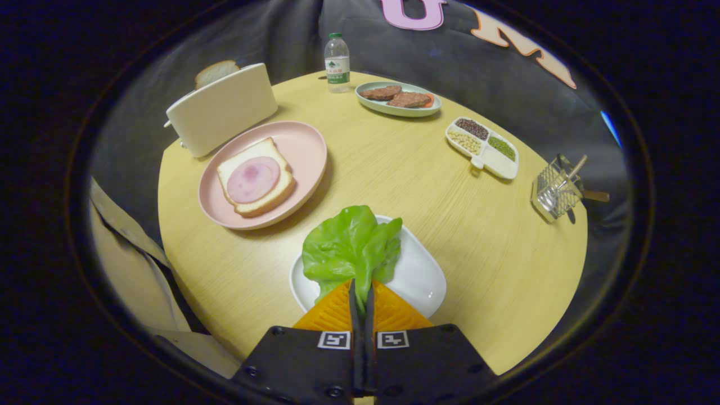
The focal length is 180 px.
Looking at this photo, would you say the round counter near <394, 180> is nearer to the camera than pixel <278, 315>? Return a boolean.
False
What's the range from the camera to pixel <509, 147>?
11.2 in.
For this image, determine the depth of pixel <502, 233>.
8.3 in.
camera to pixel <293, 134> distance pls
10.5 in.
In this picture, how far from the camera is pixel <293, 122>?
10.1 in.
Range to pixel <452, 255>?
7.8 in.
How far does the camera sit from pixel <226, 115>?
9.1 in.
